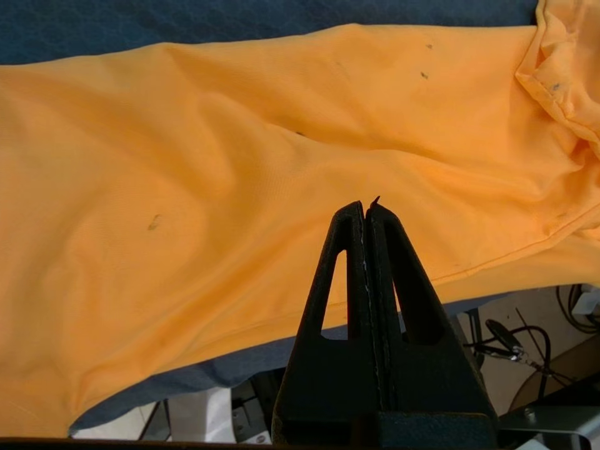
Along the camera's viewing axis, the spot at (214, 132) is 17 cm out.
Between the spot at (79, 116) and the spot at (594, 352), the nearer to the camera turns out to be the spot at (79, 116).
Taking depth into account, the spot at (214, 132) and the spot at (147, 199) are 4 cm apart.
